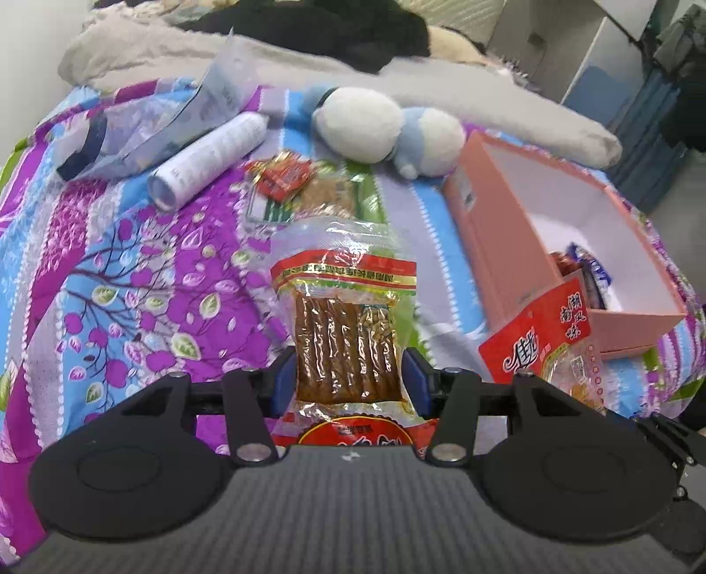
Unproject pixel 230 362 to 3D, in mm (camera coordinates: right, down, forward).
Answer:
(-102, 72, 258)

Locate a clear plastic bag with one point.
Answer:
[146, 128]

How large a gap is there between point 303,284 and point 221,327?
5.77 inches

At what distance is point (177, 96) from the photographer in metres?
0.43

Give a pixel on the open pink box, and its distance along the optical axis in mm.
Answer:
(525, 247), 302 mm

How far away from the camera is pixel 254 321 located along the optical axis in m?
0.28

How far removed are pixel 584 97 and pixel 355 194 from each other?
190.4 cm

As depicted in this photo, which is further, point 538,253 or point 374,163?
point 374,163

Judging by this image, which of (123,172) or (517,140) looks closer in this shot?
(123,172)

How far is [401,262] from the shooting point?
0.587ft

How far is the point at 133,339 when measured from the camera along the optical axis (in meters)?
0.24

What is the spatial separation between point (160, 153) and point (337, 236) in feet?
1.04

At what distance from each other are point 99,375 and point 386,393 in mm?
227

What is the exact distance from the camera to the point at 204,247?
315mm

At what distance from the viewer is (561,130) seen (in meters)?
0.75

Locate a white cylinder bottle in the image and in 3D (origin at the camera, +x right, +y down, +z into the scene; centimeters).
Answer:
(208, 159), at (-17.5, -14.3, 35.7)

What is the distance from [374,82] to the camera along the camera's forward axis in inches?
23.28

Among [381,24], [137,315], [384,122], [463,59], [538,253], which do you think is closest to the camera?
[137,315]

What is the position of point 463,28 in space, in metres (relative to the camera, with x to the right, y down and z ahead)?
(0.662, -1.479, 1.469)

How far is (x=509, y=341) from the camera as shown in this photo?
182 mm
